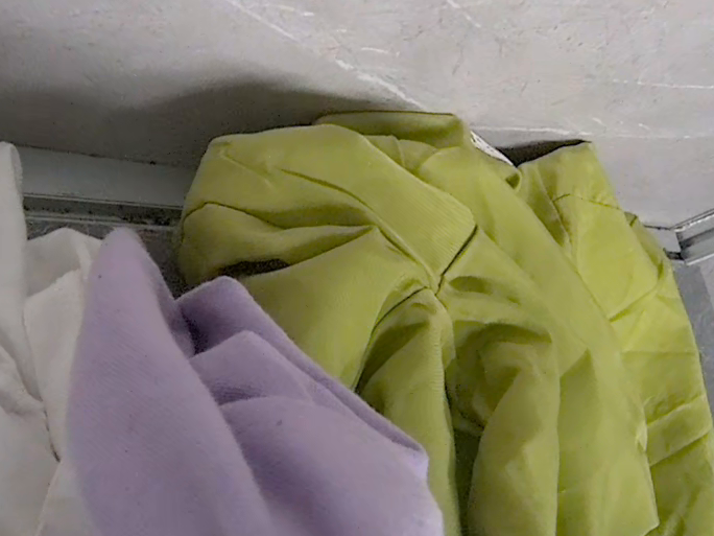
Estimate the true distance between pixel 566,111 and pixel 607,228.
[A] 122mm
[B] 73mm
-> B
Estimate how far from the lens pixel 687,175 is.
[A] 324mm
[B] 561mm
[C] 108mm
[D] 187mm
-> B
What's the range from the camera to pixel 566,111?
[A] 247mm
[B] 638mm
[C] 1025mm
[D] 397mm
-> D
